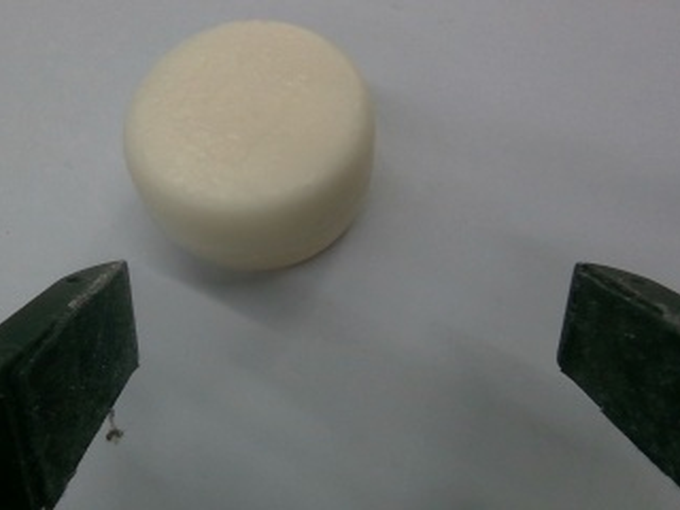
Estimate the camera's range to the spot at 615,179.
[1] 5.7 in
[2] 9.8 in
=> [1] 5.7 in
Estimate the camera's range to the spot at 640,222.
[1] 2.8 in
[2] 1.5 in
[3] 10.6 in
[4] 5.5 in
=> [4] 5.5 in
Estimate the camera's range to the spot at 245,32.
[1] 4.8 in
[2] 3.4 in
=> [1] 4.8 in
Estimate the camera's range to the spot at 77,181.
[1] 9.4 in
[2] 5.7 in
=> [2] 5.7 in
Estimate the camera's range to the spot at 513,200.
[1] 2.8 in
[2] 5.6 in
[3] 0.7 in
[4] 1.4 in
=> [2] 5.6 in
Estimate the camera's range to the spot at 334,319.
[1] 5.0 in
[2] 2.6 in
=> [1] 5.0 in
